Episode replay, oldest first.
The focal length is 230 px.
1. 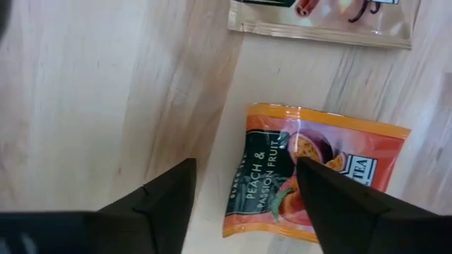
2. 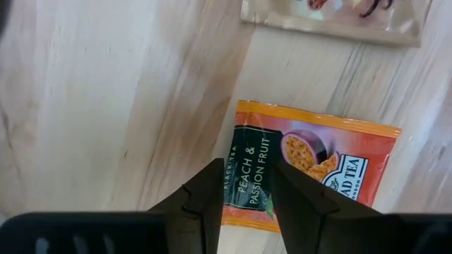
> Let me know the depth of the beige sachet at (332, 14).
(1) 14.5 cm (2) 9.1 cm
(2) 9.1 cm
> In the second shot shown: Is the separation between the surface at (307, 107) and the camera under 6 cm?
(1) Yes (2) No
(2) No
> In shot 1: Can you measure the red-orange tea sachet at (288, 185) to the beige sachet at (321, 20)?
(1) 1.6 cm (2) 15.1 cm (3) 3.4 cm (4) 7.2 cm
(4) 7.2 cm
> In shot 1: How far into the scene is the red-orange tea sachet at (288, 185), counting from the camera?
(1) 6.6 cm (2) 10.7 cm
(2) 10.7 cm
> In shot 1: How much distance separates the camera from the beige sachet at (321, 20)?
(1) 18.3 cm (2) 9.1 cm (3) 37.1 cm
(2) 9.1 cm
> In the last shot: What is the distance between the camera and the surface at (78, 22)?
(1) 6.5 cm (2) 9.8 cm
(2) 9.8 cm
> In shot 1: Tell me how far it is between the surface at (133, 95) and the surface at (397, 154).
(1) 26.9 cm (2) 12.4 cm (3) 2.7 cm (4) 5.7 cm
(2) 12.4 cm
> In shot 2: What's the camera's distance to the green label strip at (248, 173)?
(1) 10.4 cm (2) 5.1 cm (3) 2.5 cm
(1) 10.4 cm
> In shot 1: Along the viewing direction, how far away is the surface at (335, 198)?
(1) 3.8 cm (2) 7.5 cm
(2) 7.5 cm
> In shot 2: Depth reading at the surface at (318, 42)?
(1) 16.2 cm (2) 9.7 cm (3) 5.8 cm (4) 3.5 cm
(2) 9.7 cm
